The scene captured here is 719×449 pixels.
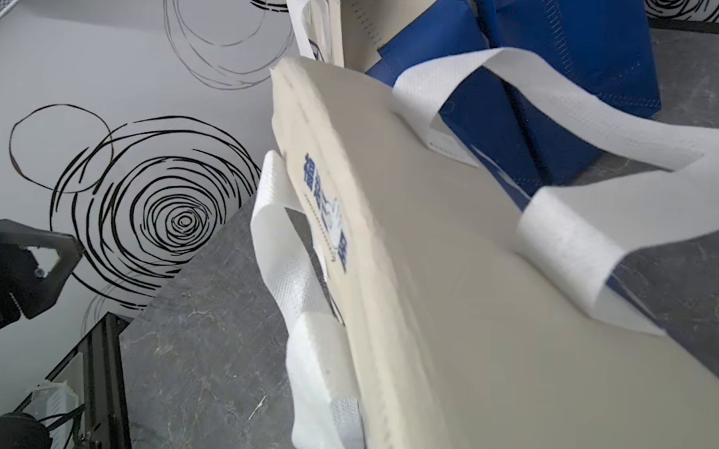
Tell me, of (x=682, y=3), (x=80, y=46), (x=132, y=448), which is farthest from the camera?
(x=80, y=46)

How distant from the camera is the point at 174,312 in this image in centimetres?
65.7

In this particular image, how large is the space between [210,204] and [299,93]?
651 millimetres

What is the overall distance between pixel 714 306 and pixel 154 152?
2.334ft

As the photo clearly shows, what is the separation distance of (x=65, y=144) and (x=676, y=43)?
2.478 feet

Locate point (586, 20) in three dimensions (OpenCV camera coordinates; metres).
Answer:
(0.166, -0.138, 0.314)

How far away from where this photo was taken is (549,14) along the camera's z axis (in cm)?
30.7

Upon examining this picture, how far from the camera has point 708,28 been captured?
40.9cm

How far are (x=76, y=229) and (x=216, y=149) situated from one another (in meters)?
0.228

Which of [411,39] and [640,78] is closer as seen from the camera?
[411,39]

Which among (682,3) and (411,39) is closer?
(411,39)

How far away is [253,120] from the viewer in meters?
0.757

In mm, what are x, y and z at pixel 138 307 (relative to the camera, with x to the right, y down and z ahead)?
(-368, 131, 784)

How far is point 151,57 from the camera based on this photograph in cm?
66.1

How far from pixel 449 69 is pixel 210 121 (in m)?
0.642

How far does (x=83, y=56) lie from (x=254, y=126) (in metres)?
0.242

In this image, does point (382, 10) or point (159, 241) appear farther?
point (159, 241)

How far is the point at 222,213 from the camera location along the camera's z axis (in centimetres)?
79.1

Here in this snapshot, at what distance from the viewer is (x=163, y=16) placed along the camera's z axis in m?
0.651

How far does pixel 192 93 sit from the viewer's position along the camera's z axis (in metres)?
0.703

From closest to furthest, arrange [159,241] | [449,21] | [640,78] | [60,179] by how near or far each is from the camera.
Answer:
[449,21]
[640,78]
[60,179]
[159,241]

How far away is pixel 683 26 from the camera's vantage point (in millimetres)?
429

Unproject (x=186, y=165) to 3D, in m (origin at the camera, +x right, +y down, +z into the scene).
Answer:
(-0.273, -0.087, 0.737)
